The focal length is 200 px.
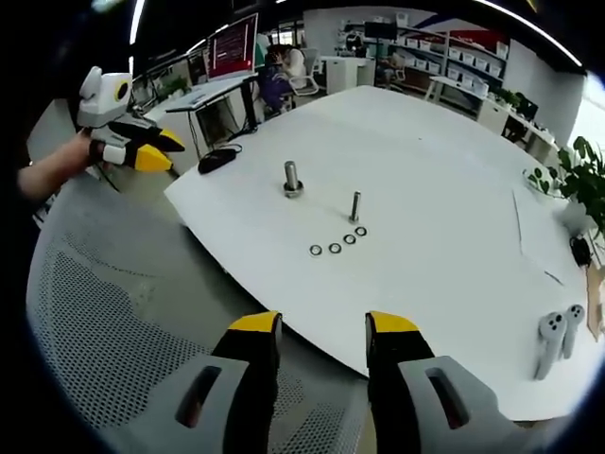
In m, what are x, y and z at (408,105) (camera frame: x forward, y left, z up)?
(0.736, -0.431, 0.559)

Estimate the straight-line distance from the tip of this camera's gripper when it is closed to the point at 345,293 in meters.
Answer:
0.13

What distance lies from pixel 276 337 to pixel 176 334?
0.871 ft

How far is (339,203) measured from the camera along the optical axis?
1.154ft

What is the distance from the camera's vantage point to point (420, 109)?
0.71m

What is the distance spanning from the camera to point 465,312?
0.21 metres

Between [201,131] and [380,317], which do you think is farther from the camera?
[201,131]

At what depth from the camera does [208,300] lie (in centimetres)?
25.9

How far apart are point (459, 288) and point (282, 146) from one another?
0.51 metres

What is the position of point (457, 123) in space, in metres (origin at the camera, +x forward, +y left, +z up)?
(0.638, -0.627, 0.454)

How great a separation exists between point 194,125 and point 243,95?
1.32 m

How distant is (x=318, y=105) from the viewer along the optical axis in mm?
713

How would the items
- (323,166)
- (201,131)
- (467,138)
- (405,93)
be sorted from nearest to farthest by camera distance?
(323,166) → (467,138) → (201,131) → (405,93)

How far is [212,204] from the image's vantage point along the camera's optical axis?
37.6 cm

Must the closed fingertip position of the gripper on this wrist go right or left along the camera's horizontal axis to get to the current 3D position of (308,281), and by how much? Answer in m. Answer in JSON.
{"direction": "left", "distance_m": 0.022}

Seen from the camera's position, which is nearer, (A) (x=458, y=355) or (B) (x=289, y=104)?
(A) (x=458, y=355)

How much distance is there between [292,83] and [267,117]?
53.3cm

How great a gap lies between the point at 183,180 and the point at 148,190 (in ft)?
6.98

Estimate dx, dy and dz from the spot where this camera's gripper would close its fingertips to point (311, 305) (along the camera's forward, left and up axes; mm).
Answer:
(116, 17, -47)

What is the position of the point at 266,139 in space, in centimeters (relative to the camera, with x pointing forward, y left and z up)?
(53.7, 14.8, 25.3)

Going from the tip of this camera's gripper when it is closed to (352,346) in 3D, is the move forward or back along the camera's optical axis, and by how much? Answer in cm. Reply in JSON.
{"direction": "forward", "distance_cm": 7.8}

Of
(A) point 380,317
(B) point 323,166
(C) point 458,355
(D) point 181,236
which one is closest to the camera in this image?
(A) point 380,317

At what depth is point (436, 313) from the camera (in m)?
0.22

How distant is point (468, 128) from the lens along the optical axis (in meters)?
0.62

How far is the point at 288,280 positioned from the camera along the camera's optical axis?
268mm

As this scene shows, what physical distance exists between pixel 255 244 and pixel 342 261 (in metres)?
0.14

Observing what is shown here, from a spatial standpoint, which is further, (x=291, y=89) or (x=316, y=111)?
(x=291, y=89)
